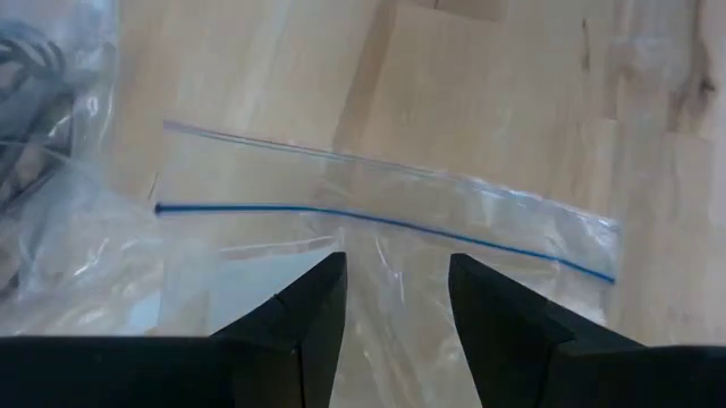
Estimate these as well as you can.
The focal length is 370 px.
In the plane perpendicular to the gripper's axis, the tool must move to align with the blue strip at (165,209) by 0.086 metres to the left and 0.008 metres up.
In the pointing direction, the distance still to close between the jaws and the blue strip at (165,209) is 0.031 metres.
